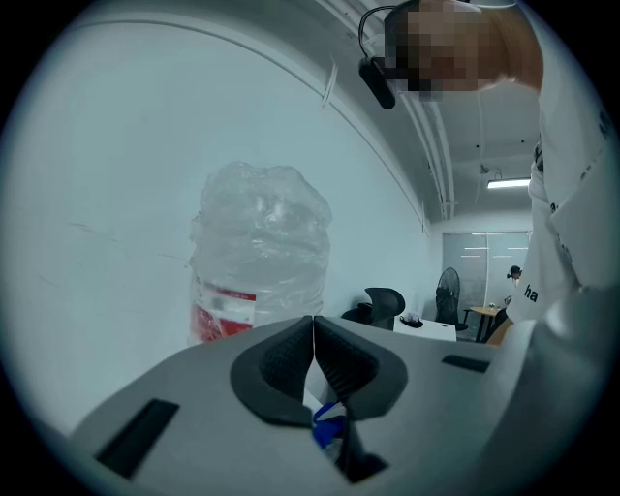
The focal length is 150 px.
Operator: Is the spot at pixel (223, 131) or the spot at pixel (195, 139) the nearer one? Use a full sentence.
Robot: Between the spot at pixel (195, 139) and the spot at pixel (223, 131), the nearer to the camera turns out to be the spot at pixel (195, 139).
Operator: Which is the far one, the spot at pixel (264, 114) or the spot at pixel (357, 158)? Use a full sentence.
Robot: Between the spot at pixel (264, 114) and the spot at pixel (357, 158), the object deeper in the scene is the spot at pixel (357, 158).
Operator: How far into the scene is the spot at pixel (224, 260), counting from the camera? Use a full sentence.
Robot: From the lens, the spot at pixel (224, 260) is about 16.5 cm away.
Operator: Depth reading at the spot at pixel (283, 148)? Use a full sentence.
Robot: The spot at pixel (283, 148) lies at roughly 46.8 cm from the camera.
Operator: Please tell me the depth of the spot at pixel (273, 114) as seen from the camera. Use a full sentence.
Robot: Seen from the camera, the spot at pixel (273, 114) lies at a depth of 43.7 cm.
